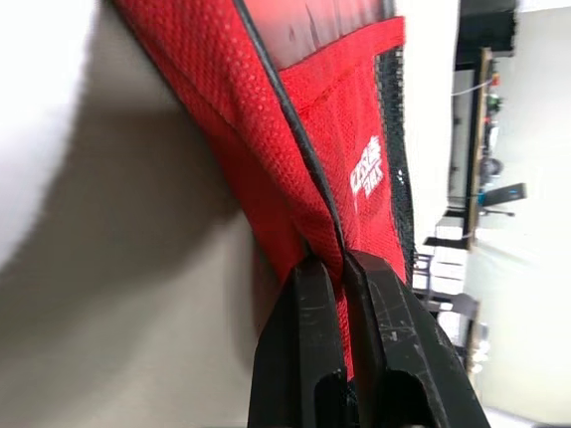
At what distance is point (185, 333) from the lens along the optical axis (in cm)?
10.7

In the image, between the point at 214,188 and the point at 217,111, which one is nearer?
the point at 217,111

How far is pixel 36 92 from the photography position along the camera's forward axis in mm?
74

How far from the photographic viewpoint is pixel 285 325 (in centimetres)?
7.0

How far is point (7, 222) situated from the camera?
7.3 cm

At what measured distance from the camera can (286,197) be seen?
0.256 ft

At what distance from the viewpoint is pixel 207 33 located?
0.212 ft

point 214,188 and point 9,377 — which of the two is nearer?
point 9,377

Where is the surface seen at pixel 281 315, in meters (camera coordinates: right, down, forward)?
(-0.001, 0.019, 0.073)

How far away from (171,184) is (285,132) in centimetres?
3.2

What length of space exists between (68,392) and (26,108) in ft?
0.189

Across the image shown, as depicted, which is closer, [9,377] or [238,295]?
[9,377]

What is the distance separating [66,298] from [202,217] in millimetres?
36

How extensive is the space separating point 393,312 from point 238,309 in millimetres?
68

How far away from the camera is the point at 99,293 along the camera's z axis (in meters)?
0.083

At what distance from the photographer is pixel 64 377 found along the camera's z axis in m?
0.081

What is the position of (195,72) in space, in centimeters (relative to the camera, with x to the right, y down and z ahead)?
(-1.6, -2.5, 6.9)

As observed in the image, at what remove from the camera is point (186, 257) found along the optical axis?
101 mm

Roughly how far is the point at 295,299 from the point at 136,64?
0.175 ft

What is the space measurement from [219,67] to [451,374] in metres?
0.062

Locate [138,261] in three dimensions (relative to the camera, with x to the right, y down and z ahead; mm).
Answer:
(-33, 11, 89)
